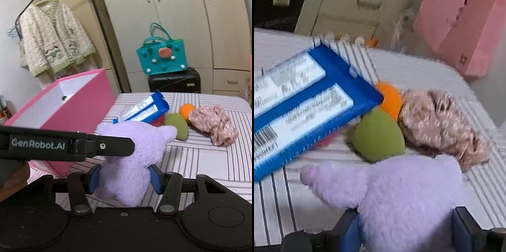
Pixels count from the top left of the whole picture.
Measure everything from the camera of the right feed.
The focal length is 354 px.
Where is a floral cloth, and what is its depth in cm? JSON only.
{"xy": [446, 126], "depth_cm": 32.1}
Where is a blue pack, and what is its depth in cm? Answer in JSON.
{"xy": [286, 116], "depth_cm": 25.2}
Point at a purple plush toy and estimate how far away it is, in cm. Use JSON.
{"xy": [408, 207], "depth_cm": 14.6}
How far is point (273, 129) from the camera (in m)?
0.244
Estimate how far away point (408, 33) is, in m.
1.237
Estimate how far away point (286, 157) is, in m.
0.240
